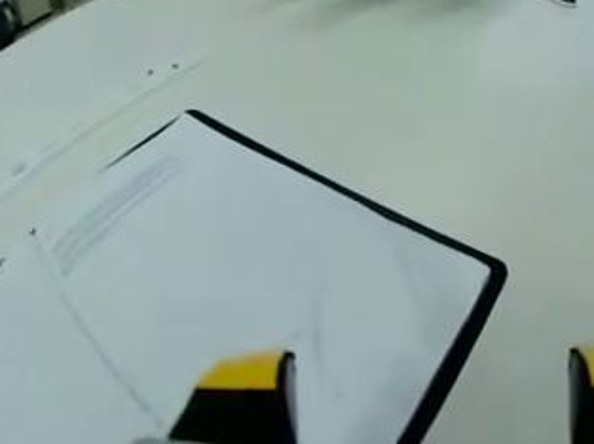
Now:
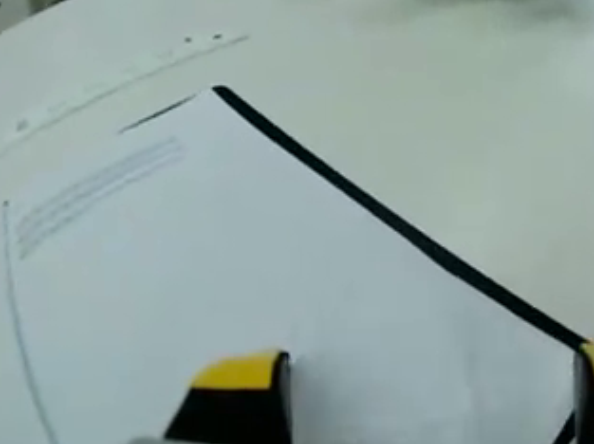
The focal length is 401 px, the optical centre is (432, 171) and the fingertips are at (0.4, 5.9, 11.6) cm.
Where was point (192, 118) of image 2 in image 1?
[177, 140]
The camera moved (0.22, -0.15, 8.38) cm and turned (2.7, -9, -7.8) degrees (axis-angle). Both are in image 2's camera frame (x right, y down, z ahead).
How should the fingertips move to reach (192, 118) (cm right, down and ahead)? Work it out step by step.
Match in image 1: (177, 140)
Lens distortion: too large to triangulate
Depth ≈ 23.4 cm
Right of the camera ≈ -16.1 cm
Down from the camera ≈ -3.5 cm
From the fingertips = (right, down, depth) - fingertips = (-16.1, -3.5, 23.4) - (0.4, 5.9, 11.6) = (-16.5, -9.4, 11.8) cm
Between the fingers? no
